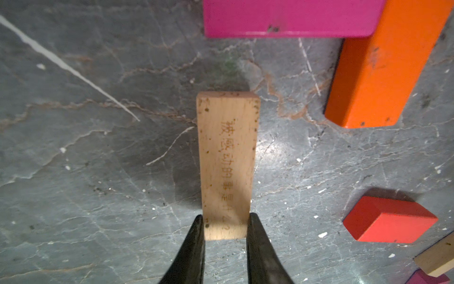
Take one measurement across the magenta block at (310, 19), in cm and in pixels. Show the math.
True size ~ 5.9 cm
Endpoints: (203, 19), (379, 19)
Apparent size = 379 - 203 = 176 px
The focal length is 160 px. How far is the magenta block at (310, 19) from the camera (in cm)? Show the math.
Depth = focal length * true size / apparent size = 160 * 5.9 / 176 = 5.4 cm
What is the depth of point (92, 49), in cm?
5.9
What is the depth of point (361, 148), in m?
0.099
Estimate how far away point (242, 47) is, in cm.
6.5
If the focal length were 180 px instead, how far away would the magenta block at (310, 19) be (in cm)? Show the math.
Depth = focal length * true size / apparent size = 180 * 5.9 / 176 = 6.0 cm
